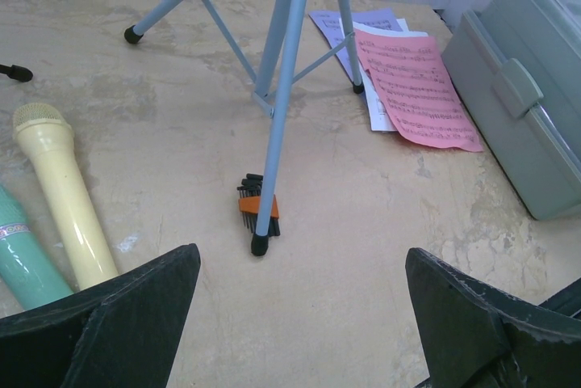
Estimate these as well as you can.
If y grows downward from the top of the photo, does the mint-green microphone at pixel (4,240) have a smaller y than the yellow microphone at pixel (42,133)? no
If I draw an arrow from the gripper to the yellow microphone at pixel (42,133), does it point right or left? left
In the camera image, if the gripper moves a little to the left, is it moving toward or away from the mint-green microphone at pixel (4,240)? toward
